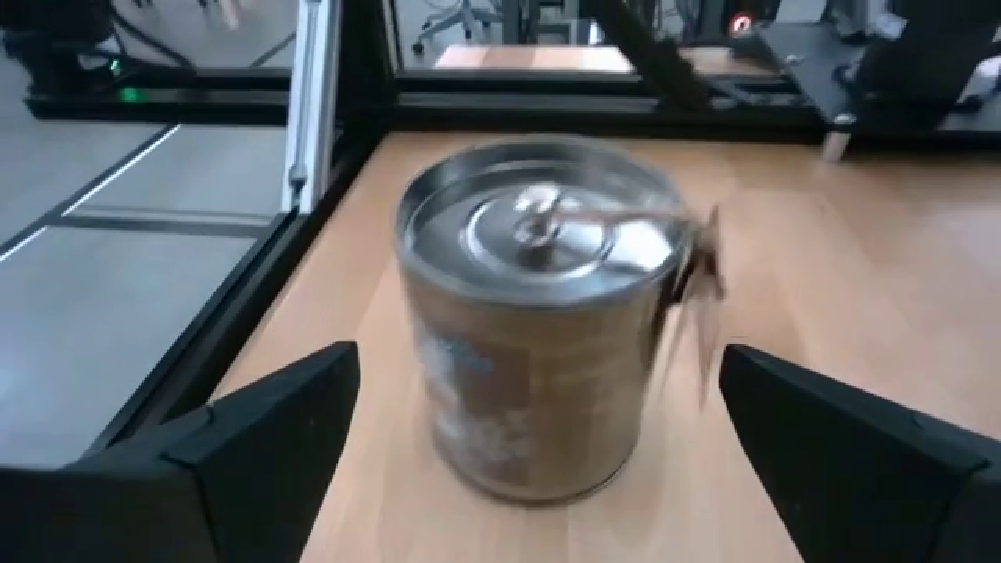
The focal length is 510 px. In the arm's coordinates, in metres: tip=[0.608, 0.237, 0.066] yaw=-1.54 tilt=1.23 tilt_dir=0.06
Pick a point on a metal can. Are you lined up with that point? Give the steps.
Metal can: pixel (537, 290)
Spot straight below the gripper: (547, 524)
Gap right in the picture ≈ -0.002 m
Gap up in the picture ≈ 0.011 m
Picture right, in the arm's axes = (cos(yaw), sin(yaw)) = (cos(-1.54), sin(-1.54)) = (0.031, -1.000)
Picture up, in the arm's axes = (-sin(yaw), cos(yaw)) = (1.000, 0.031)
Move = gap right × picture right + gap up × picture up = -0.002 × (0.031, -1.000) + 0.011 × (1.000, 0.031) = (0.011, 0.002) m
Target = tip + move = (0.608, 0.237) + (0.011, 0.002) = (0.619, 0.239) m
Length of the move = √(0.011² + 0.002²) = 0.011 m
Lined up (within 0.02 m)? 0.011 < 0.02, so yes
